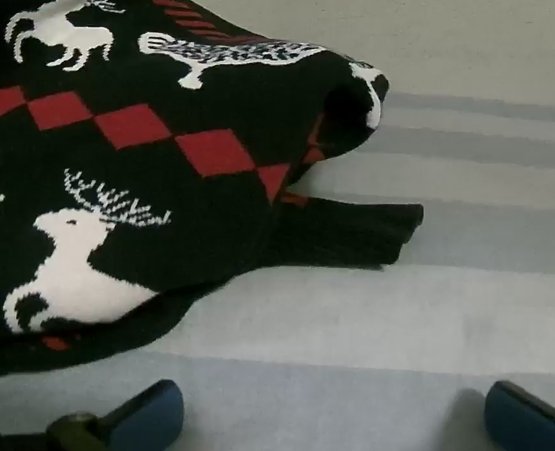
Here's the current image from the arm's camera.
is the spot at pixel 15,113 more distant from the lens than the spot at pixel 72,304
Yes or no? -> Yes
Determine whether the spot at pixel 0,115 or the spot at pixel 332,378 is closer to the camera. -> spot at pixel 332,378
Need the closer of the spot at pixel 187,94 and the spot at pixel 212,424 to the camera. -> spot at pixel 212,424
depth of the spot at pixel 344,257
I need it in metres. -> 0.19
